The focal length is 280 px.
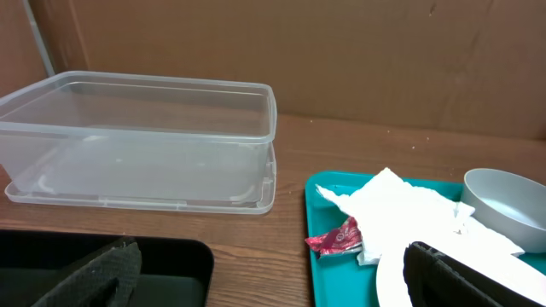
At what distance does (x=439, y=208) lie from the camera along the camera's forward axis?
339mm

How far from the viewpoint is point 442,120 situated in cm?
60.3

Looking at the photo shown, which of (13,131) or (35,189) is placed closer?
(13,131)

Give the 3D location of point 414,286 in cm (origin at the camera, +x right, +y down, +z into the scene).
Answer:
(4.6, 4.3, 9.0)

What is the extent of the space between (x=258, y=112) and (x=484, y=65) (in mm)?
459

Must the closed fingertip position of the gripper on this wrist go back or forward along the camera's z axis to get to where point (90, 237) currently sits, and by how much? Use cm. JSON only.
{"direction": "forward", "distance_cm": 13.8}

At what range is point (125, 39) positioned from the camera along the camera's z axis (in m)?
0.582

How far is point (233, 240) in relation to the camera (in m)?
0.303

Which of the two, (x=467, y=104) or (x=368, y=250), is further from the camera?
(x=467, y=104)

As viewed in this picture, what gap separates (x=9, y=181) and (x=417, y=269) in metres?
0.470

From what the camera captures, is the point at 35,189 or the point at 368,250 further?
the point at 35,189

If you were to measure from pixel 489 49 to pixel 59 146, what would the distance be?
27.77 inches

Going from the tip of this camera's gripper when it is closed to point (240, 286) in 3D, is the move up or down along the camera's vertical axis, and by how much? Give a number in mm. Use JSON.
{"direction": "down", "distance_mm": 89}

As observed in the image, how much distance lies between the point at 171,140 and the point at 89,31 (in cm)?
48.6

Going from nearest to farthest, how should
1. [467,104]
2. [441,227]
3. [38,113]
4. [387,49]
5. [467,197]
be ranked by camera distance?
[441,227] < [467,197] < [38,113] < [387,49] < [467,104]

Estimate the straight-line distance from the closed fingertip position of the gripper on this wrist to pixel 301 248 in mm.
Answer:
218

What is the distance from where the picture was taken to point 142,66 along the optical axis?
2.000ft

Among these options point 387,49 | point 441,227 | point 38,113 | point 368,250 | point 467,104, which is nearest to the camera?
point 368,250

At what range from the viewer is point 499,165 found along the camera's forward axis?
498 mm

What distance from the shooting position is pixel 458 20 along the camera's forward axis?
500 mm

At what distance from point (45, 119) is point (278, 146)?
34.6 centimetres

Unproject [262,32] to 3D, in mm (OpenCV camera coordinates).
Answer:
(-24, -240, 545)

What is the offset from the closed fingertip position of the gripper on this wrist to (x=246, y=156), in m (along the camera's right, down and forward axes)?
(-0.029, -0.032, 0.204)

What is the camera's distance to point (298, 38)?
21.39 inches

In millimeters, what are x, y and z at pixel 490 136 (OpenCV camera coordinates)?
(479, -41, 609)

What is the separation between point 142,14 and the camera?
553mm

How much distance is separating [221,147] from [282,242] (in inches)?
4.89
